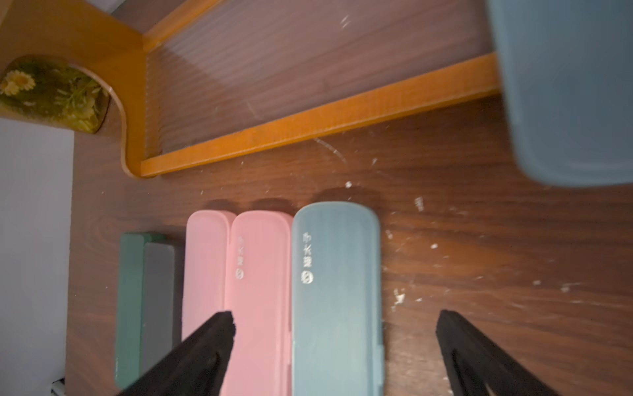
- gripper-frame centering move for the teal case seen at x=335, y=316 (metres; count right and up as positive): [0.007, -0.059]
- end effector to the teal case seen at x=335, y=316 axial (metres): 0.049
